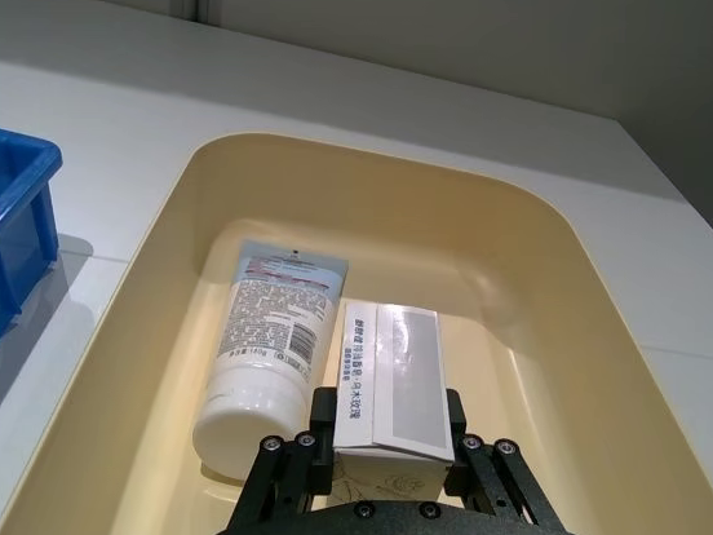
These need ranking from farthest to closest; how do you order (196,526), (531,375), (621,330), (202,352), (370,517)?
(531,375), (202,352), (621,330), (196,526), (370,517)

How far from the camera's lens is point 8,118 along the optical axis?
0.43m

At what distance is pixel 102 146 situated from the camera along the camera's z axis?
0.43 meters

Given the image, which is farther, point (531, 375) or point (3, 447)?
point (531, 375)

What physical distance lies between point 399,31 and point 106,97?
41.7 cm

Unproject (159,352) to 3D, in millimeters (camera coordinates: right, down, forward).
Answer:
(-100, 43, 258)

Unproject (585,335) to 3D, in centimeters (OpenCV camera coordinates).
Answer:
(13.1, 3.9, 29.0)

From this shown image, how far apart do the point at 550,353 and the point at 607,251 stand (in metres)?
0.21

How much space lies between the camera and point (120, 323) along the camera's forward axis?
20.7cm

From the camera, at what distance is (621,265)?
18.39 inches

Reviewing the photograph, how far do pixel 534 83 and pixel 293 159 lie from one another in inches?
22.05

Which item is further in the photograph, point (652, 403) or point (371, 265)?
point (371, 265)

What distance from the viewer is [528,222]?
358 mm

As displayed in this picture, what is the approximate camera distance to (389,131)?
578 mm

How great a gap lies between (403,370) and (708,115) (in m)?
0.87

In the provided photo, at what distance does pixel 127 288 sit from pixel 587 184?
1.751 ft

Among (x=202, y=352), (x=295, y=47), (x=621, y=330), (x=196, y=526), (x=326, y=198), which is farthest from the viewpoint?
(x=295, y=47)

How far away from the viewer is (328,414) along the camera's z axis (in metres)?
0.16

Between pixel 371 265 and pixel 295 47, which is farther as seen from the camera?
pixel 295 47

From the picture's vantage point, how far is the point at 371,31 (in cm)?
72.0

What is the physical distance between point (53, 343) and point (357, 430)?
8.14 inches

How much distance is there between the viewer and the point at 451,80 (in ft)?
2.50

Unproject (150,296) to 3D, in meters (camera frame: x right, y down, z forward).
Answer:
(-0.098, 0.014, 0.240)
